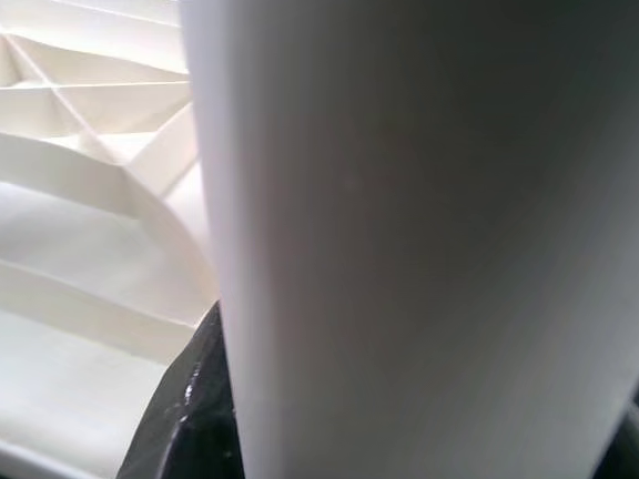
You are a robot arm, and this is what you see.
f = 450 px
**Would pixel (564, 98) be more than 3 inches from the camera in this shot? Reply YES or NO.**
NO

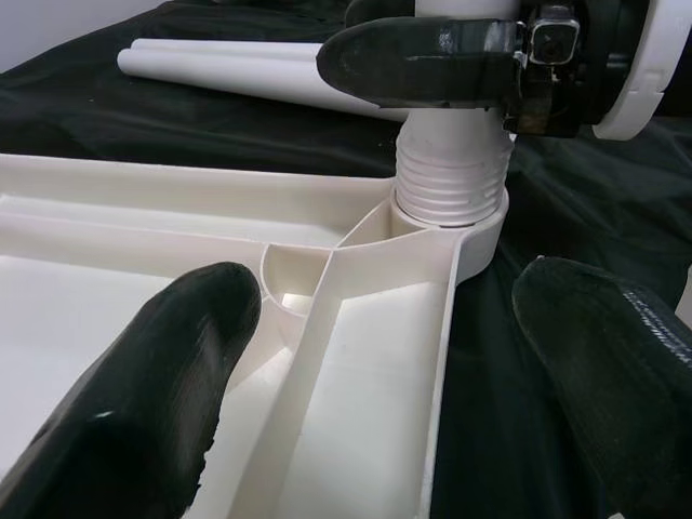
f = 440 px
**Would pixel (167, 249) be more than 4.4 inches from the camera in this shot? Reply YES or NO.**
YES

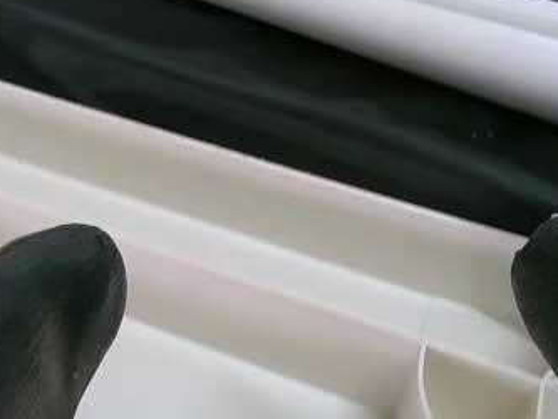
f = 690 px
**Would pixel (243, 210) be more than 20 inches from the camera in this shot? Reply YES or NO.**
NO

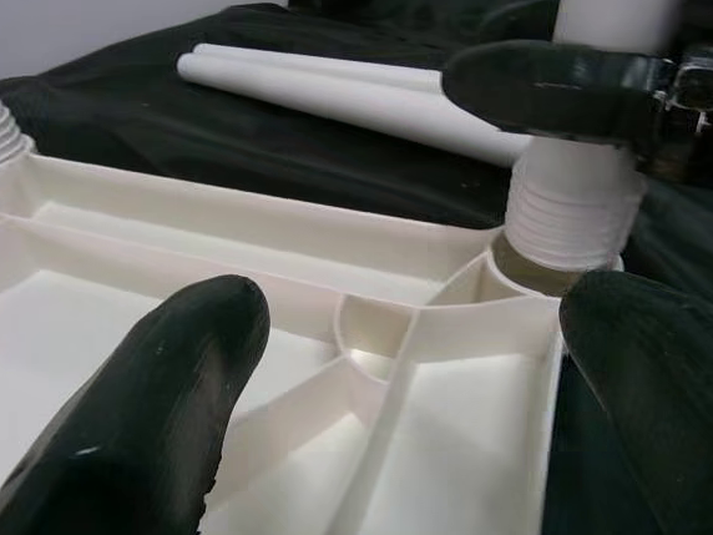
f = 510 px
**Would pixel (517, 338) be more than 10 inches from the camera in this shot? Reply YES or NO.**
NO

